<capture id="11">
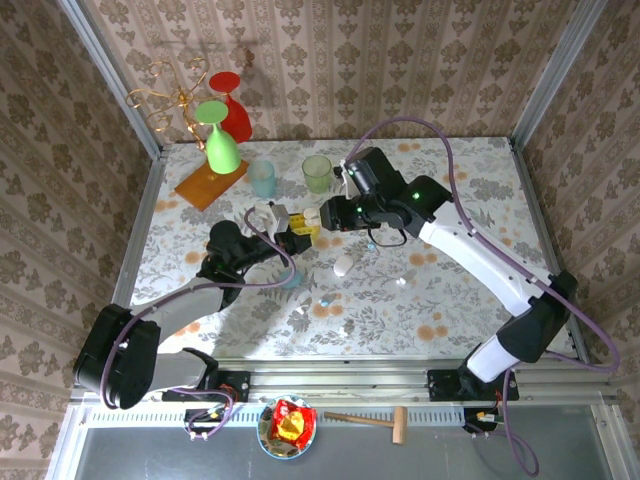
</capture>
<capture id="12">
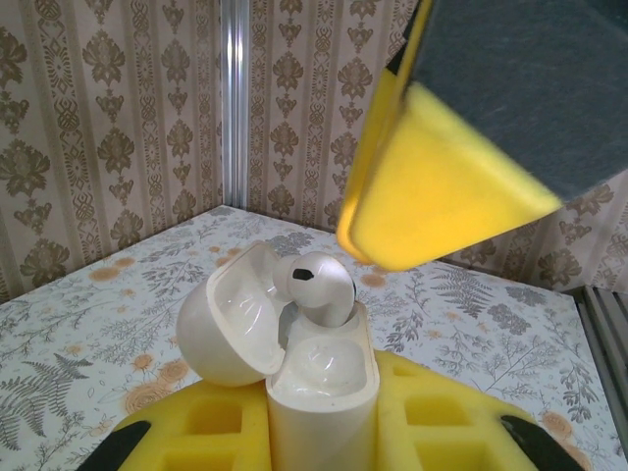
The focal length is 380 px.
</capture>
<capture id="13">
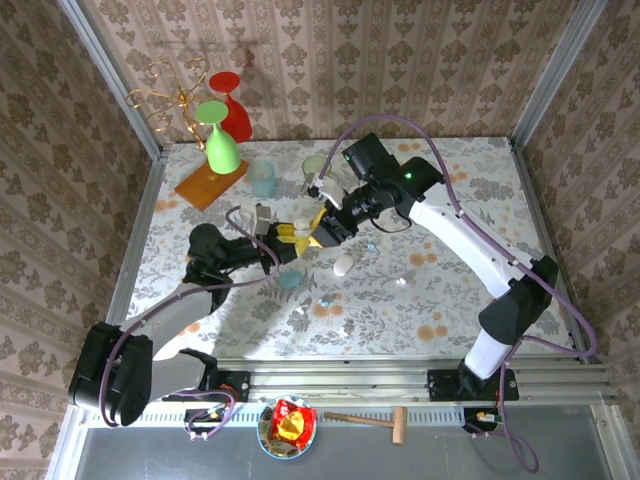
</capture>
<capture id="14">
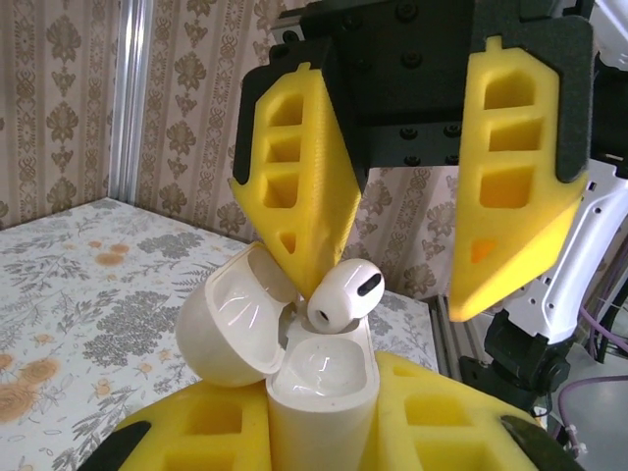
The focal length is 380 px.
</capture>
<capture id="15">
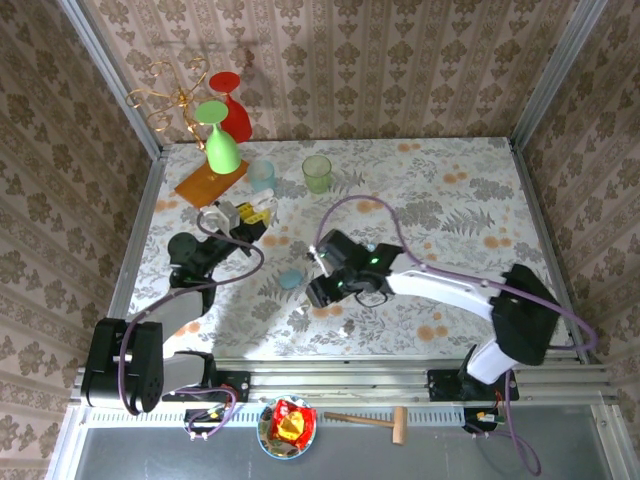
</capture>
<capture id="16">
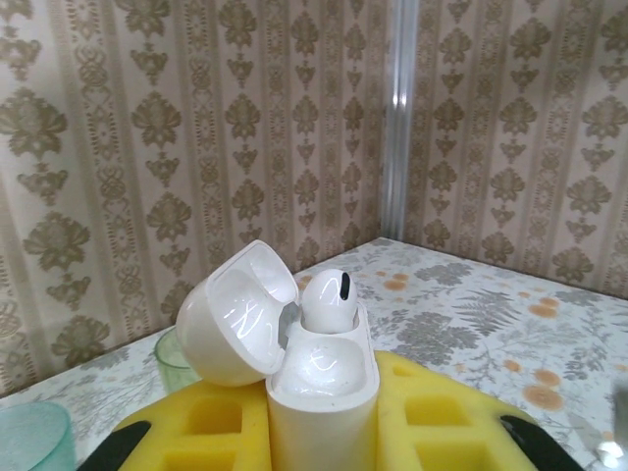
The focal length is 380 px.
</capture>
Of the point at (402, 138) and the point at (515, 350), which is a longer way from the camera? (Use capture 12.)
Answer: point at (515, 350)
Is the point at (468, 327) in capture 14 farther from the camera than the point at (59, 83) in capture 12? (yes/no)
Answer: yes
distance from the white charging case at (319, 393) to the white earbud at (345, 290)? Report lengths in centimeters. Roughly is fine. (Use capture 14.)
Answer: 3
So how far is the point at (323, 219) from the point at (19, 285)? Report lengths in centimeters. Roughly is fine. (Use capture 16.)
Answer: 52
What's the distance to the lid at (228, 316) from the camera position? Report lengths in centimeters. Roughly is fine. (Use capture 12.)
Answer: 7
